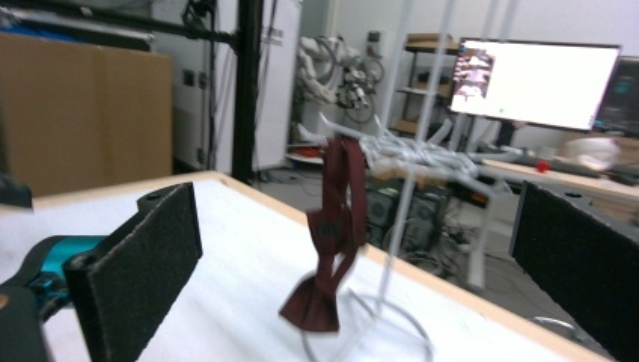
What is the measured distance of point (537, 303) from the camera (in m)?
1.619

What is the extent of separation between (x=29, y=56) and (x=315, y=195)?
1851 mm

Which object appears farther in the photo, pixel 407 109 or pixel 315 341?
pixel 407 109

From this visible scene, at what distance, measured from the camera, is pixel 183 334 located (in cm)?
32.4

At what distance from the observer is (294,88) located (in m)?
3.069

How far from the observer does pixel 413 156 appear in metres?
0.281

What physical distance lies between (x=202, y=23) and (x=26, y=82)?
903 mm

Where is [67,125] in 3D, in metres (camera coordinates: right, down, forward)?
(-1.274, -0.274, 1.639)

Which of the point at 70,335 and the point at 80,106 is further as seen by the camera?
the point at 80,106

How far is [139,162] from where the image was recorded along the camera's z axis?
1943 millimetres

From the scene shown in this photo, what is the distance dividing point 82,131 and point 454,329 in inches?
77.26

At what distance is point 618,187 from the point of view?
3.869 ft

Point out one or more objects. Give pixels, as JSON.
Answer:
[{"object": "bow tie", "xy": [329, 242]}]

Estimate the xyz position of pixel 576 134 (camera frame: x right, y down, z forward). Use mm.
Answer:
(1318, -232, 1666)

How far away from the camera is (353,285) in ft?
1.416

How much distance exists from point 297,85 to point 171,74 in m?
1.310

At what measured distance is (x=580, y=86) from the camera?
1381 mm

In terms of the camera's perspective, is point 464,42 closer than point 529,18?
Yes
